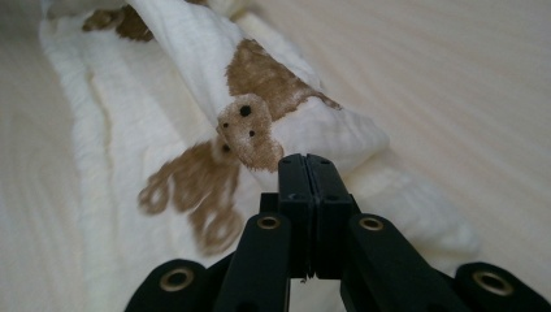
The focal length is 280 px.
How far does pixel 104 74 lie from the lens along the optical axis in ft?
0.66

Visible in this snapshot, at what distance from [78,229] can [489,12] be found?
30.7cm

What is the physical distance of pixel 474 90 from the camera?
174 millimetres

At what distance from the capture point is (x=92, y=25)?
228mm

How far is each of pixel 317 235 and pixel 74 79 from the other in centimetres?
21.1

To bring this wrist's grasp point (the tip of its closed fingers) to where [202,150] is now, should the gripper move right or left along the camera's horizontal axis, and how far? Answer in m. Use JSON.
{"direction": "left", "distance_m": 0.051}

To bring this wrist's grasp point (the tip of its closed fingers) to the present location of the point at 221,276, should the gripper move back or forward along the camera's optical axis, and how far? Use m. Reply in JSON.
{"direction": "back", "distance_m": 0.050}

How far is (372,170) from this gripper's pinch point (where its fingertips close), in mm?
48

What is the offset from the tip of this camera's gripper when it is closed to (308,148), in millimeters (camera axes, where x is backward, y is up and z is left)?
(-13, 12, -6)

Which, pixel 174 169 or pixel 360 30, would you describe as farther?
pixel 360 30

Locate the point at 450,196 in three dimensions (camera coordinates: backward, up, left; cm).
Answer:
(-14.1, -2.0, -8.8)

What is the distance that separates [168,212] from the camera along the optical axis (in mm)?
146

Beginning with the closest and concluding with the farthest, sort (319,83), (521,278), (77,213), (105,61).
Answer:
(521,278), (77,213), (319,83), (105,61)

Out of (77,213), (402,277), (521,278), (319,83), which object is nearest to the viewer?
(402,277)

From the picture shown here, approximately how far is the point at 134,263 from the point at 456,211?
0.518 feet

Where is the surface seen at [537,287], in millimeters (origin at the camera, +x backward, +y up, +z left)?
(-119, -55, -111)

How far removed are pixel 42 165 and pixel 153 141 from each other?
0.07 m

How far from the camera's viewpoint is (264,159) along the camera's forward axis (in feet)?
0.42

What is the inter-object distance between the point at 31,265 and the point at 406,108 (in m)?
0.22

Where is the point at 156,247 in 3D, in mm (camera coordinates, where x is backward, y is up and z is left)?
(-137, -44, 58)

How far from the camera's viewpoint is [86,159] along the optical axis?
16.5cm

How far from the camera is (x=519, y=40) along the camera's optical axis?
0.19 metres

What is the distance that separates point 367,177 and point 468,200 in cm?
5.3

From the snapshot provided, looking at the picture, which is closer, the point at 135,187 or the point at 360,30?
the point at 135,187

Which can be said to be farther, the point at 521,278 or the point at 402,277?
the point at 521,278

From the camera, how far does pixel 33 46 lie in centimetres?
22.1

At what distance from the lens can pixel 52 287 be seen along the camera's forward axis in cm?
13.1
